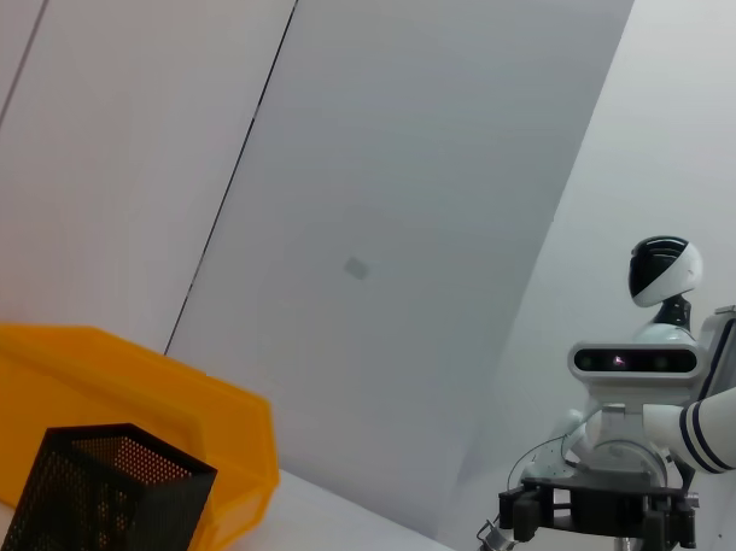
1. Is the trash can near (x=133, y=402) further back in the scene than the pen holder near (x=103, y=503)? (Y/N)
Y
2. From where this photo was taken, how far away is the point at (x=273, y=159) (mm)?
Estimated at 914 mm.
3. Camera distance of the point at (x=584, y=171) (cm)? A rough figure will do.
Estimated at 237 cm.
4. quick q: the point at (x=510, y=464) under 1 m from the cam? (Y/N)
N
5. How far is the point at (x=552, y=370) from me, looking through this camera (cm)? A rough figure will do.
229 cm or so.
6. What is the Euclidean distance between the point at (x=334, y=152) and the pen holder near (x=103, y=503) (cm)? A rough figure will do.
Roughly 60 cm in a straight line.
